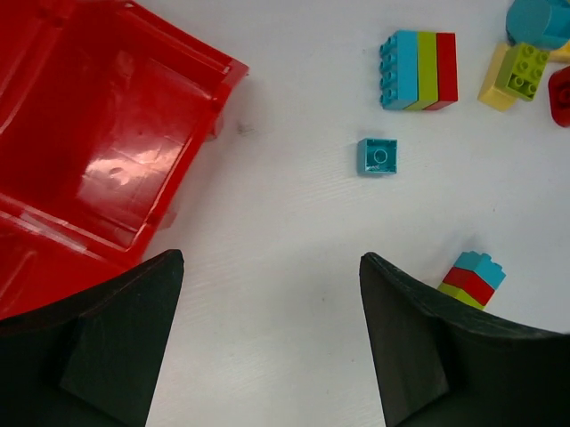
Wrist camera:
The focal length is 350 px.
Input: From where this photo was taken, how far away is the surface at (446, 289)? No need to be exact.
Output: Approximately 34cm
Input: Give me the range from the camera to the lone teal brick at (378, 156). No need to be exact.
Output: Approximately 33cm
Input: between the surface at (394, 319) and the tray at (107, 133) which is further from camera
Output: The tray at (107, 133)
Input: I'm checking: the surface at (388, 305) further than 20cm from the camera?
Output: No
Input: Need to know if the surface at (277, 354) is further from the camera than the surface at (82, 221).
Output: Yes
